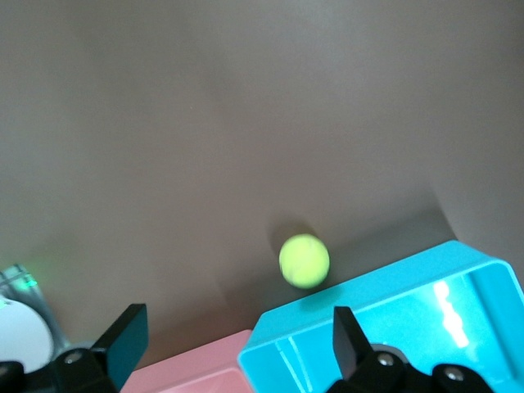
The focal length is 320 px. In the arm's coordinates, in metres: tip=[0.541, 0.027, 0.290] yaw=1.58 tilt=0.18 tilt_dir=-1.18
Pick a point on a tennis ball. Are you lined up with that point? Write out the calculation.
Tennis ball: pixel (304, 261)
Spot straight below the gripper: (287, 204)
Gap right in the image ≈ 0.024 m
Gap up in the image ≈ -0.070 m
Image right, in the arm's axes = (cos(yaw), sin(yaw)) = (cos(1.58), sin(1.58)) = (-0.009, 1.000)
Image up, in the arm's axes = (-sin(yaw), cos(yaw)) = (-1.000, -0.009)
Move = gap right · image right + gap up · image up = 0.024 · (-0.009, 1.000) + (-0.070) · (-1.000, -0.009) = (0.070, 0.025) m
New position = tip + move = (0.541, 0.027) + (0.070, 0.025) = (0.611, 0.052) m
Length of the move = √(0.070² + 0.025²) = 0.074 m
Lined up (within 0.02 m)? 0.074 ≥ 0.02, so no
